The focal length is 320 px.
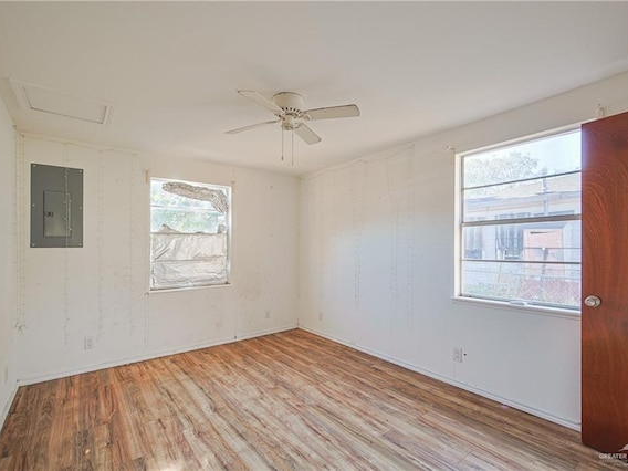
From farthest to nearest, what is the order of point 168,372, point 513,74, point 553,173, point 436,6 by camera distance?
point 168,372 → point 553,173 → point 513,74 → point 436,6

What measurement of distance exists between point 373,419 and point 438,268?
160cm

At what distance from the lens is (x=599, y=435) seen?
2.14m

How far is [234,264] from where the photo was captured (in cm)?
458

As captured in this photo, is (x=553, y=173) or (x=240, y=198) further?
(x=240, y=198)

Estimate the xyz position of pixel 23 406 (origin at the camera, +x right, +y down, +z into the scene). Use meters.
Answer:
(-2.50, 1.47, 2.67)

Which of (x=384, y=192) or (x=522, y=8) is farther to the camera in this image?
(x=384, y=192)

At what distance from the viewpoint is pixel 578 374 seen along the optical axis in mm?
2375

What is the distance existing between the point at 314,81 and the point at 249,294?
132 inches

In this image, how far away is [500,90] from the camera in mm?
2398

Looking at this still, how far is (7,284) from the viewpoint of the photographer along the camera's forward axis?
2.73 meters

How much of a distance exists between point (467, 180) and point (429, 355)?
185 centimetres

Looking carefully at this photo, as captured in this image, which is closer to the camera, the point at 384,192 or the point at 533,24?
the point at 533,24

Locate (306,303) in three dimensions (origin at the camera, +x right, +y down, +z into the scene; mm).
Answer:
(-124, 1105, 5135)

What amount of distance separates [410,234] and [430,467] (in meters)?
2.18

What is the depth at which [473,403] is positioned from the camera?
2.78 metres

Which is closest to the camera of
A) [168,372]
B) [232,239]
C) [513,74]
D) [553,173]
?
[513,74]

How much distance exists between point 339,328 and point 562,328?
2.62 meters

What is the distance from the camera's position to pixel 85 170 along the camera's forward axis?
11.4ft

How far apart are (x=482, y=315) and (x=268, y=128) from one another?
8.85 feet

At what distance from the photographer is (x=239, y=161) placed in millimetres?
4352

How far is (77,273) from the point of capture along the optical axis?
134 inches

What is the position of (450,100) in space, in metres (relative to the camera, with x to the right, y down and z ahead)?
(1.08, -1.08, 2.54)
